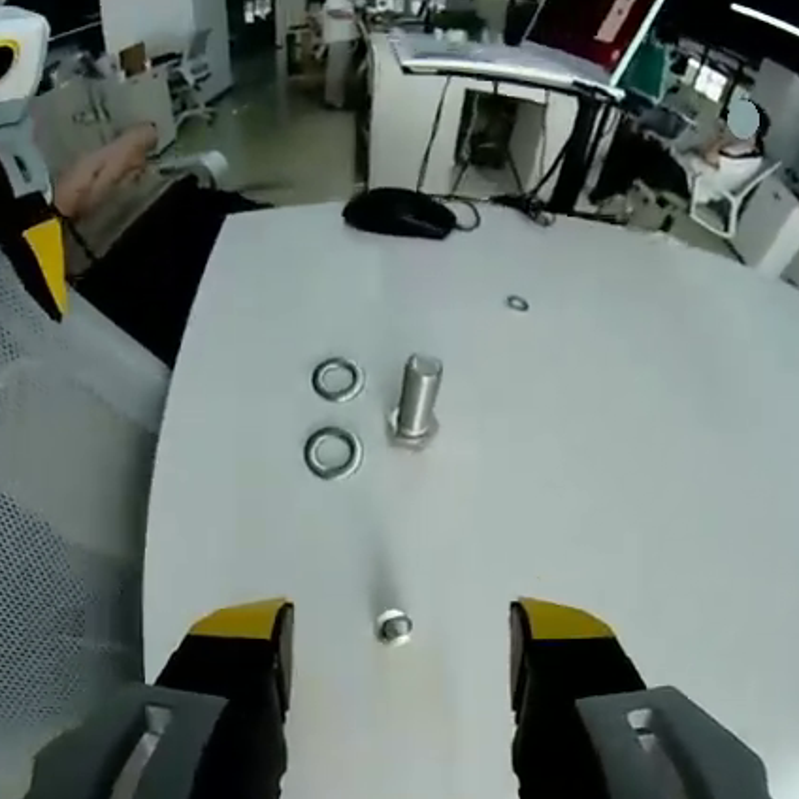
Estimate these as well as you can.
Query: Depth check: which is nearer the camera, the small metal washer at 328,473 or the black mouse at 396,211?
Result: That would be the small metal washer.
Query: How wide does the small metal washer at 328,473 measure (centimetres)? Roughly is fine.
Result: It measures about 4 centimetres.
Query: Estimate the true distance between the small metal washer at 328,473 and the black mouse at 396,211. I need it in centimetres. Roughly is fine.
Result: About 26 centimetres.
